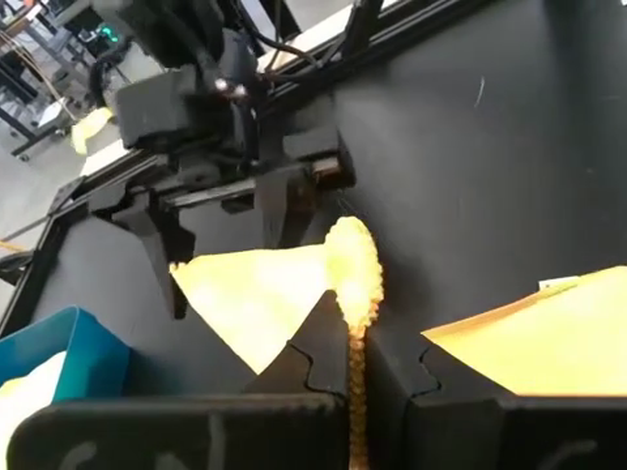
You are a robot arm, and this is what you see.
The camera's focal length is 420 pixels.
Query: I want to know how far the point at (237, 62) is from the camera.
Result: 29.9 cm
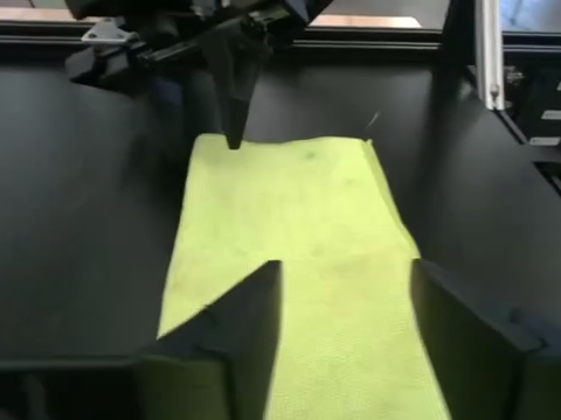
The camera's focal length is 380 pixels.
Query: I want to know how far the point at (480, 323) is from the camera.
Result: 6.7 cm
